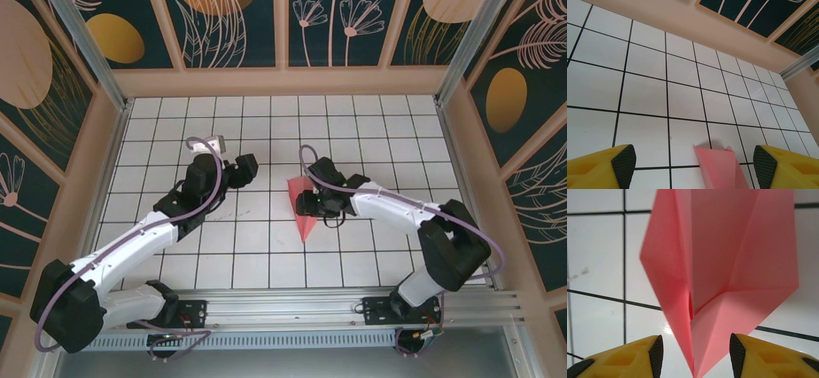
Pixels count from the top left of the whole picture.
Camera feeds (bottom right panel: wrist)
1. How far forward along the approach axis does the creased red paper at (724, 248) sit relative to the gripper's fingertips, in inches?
2.3
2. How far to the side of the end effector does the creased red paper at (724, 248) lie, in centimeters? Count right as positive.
2.4
